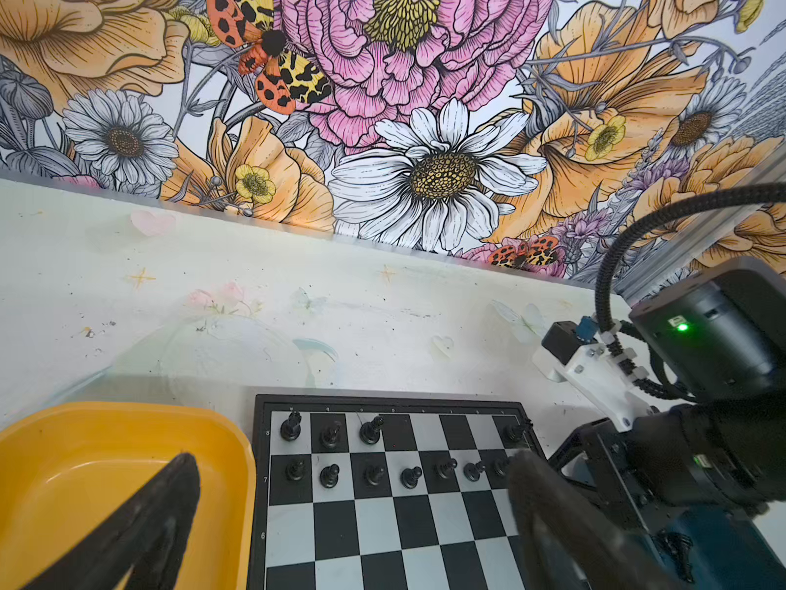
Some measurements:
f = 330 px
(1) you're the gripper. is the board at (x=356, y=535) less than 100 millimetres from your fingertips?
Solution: No.
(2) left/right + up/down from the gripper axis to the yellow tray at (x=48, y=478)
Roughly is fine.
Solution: 218 millimetres to the left, then 135 millimetres down.
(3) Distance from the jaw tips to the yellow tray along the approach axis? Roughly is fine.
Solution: 95 millimetres.
